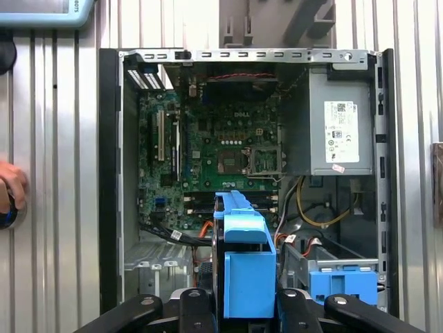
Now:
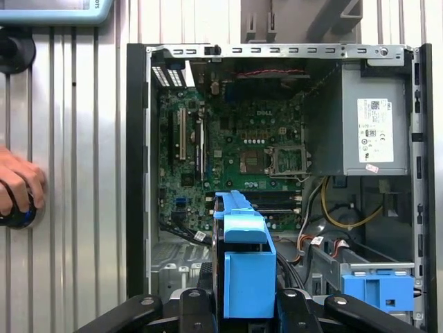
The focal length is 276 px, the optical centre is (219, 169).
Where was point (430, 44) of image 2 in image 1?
[392, 49]
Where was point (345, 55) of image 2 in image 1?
[311, 60]
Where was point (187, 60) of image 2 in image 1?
[159, 64]
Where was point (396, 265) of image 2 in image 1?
[362, 261]
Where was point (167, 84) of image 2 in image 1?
[146, 87]
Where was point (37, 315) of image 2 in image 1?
[19, 315]
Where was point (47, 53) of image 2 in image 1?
[28, 55]
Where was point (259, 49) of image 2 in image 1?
[228, 54]
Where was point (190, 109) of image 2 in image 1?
[169, 111]
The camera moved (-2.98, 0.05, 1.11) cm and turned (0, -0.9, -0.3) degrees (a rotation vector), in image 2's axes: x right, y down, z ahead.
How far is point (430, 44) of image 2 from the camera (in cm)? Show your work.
Same point in image 1: (392, 49)
Lens distortion: small
With the camera's turn undone = (392, 49) rotated by (0, 0.9, 0.3) degrees = (399, 49)
Parallax in x = 399 - 430 = -31 px
Pixels from centre = 399 - 219 = 180 px
Depth = (focal length * move right - pixels from centre * move ahead) / parallax = (276 * (-2.98) - 180 * 1.11) / (-31) = (-822.48 - 199.8) / (-31) = -1022.28 / (-31) = 33.0 cm
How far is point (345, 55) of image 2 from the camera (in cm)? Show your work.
Same point in image 1: (311, 60)
Lens distortion: small
With the camera's turn undone = (311, 60) rotated by (0, 0.9, 0.3) degrees = (316, 60)
Parallax in x = 316 - 345 = -29 px
Pixels from centre = 316 - 219 = 97 px
Depth = (focal length * move right - pixels from centre * move ahead) / parallax = (276 * (-2.98) - 97 * 1.11) / (-29) = (-822.48 - 107.67) / (-29) = -930.15 / (-29) = 32.1 cm
